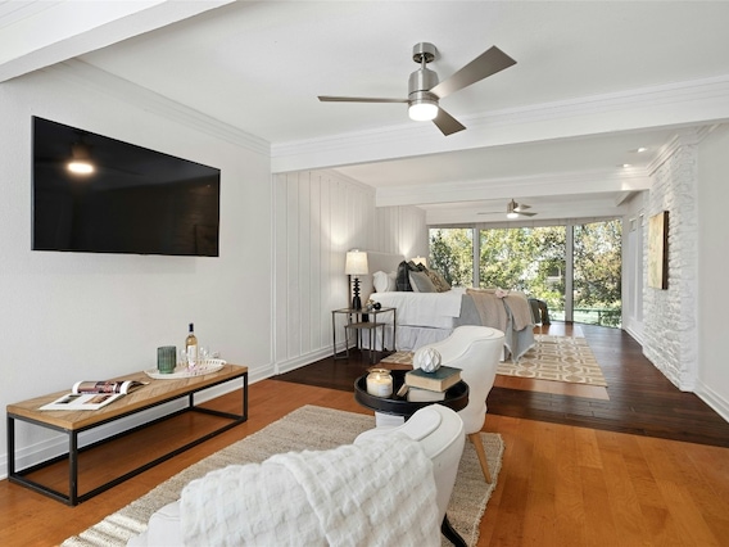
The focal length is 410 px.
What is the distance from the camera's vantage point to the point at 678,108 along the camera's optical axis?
2.76 m

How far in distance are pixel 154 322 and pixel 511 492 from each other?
271 cm

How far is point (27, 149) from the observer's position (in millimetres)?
2455

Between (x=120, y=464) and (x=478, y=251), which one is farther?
(x=478, y=251)

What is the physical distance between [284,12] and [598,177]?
15.8 feet

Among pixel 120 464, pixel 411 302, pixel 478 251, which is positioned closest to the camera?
pixel 120 464

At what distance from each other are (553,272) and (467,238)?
2019mm

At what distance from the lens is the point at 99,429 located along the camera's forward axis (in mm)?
2791

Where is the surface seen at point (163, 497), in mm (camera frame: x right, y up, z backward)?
(-1028, -1151, -2126)

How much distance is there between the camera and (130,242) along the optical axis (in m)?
2.79

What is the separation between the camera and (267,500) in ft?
2.29

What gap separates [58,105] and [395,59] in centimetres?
211

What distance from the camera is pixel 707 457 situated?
8.08ft

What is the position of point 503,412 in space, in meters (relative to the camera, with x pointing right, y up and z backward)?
(1.15, -1.14, -3.29)

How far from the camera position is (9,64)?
6.91 feet

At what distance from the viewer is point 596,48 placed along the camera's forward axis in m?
2.34

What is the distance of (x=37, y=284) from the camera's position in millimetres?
2482

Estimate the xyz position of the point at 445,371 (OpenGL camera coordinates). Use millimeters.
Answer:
(424, -507, -2081)

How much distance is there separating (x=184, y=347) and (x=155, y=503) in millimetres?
1484

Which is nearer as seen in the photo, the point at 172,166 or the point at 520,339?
the point at 172,166

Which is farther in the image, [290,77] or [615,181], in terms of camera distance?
[615,181]

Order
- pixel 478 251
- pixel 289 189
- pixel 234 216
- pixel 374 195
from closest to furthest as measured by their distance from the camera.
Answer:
pixel 234 216 → pixel 289 189 → pixel 374 195 → pixel 478 251

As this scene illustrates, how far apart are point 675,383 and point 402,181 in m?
4.21
